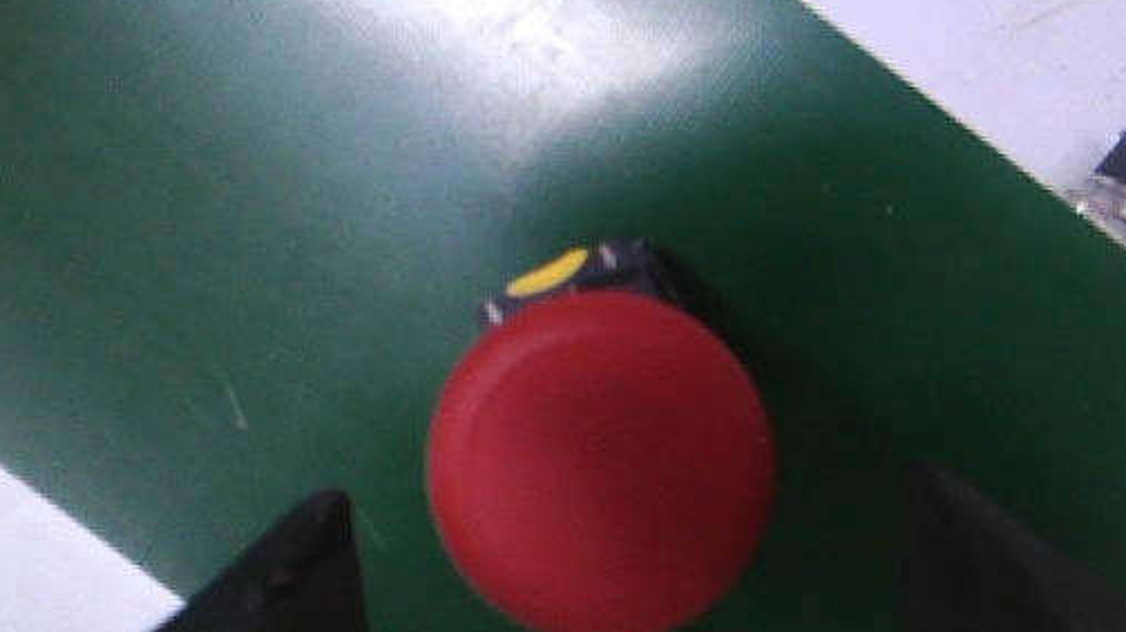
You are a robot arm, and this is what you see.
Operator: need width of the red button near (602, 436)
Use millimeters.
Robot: 44
